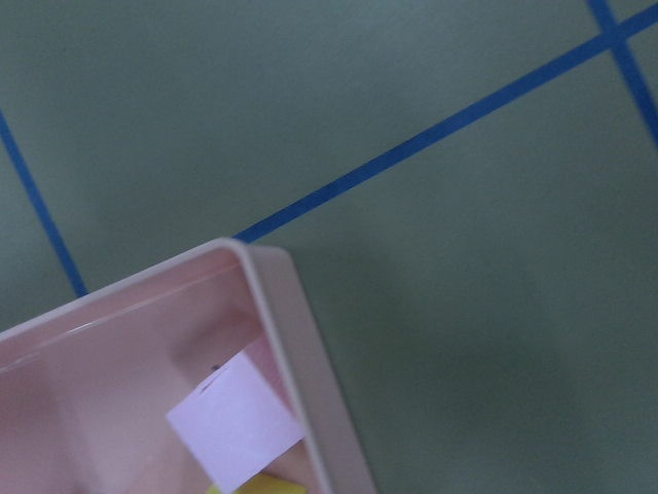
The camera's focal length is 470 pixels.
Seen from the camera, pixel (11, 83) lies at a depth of 358 mm.
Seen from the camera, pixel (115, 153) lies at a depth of 346 mm.
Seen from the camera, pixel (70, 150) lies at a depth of 353 mm.
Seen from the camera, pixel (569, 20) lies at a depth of 284 mm.
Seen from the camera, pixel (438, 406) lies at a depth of 315 mm.
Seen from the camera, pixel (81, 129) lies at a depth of 350 mm.
